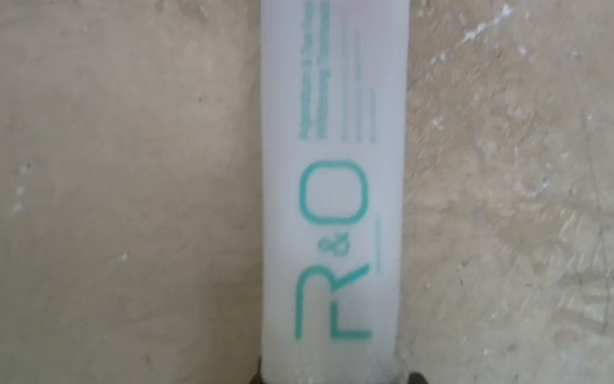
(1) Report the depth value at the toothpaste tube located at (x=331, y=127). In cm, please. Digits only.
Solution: 9.0
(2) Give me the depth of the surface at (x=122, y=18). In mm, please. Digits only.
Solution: 117
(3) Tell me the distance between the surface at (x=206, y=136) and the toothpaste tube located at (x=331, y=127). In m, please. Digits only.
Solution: 0.040
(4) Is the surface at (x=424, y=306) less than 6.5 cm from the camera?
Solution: No.
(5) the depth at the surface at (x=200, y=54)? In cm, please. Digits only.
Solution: 11.6
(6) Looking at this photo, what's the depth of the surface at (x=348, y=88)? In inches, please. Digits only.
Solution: 3.7
